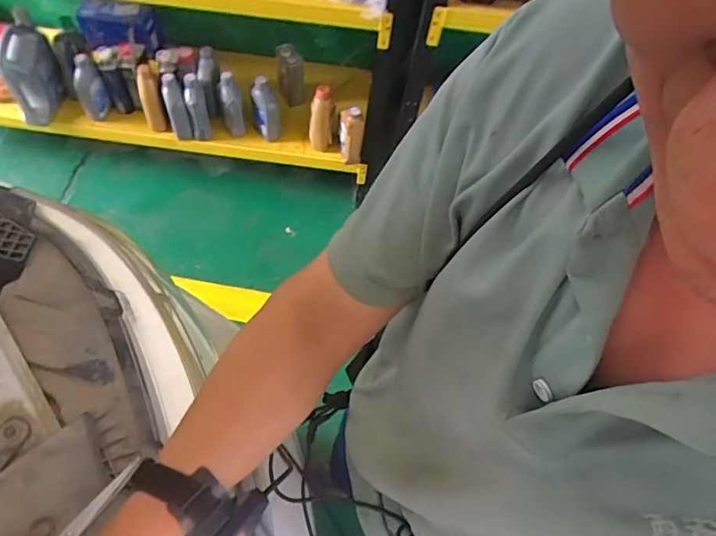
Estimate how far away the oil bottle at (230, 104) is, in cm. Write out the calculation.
Endpoints: (227, 70), (236, 137)
True span ~ 23.9 cm
Apparent span = sqrt((236 - 227)**2 + (137 - 70)**2) = 68 px
Focal length ~ 500 px
Distance = focal length * true span / apparent span = 500 * 23.9 / 68 = 175.7 cm
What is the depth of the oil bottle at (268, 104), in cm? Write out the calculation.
Endpoints: (260, 74), (273, 141)
True span ~ 23.0 cm
Apparent span = sqrt((273 - 260)**2 + (141 - 74)**2) = 68 px
Distance = focal length * true span / apparent span = 500 * 23.0 / 68 = 169.1 cm
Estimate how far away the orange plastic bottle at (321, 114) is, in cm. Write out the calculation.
Endpoints: (323, 84), (319, 151)
True span ~ 22.3 cm
Apparent span = sqrt((323 - 319)**2 + (151 - 84)**2) = 67 px
Distance = focal length * true span / apparent span = 500 * 22.3 / 67 = 166.4 cm
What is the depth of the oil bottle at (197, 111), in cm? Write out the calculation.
Endpoints: (189, 72), (204, 140)
True span ~ 24.0 cm
Apparent span = sqrt((204 - 189)**2 + (140 - 72)**2) = 70 px
Distance = focal length * true span / apparent span = 500 * 24.0 / 70 = 171.4 cm
